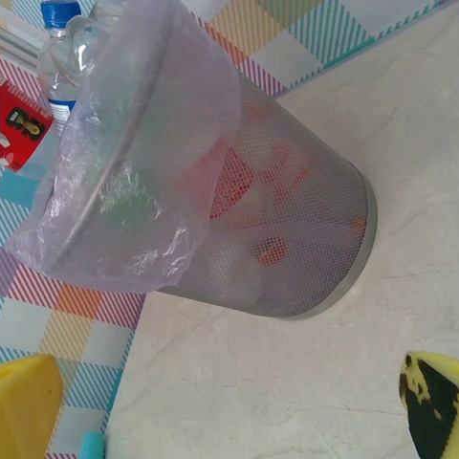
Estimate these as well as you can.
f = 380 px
Wrist-cam up/down from the gripper axis toward the blue-capped bottle	up
the blue-capped bottle distance along gripper axis	27.9 cm
the blue-capped bottle side relative to gripper (left/right)	left
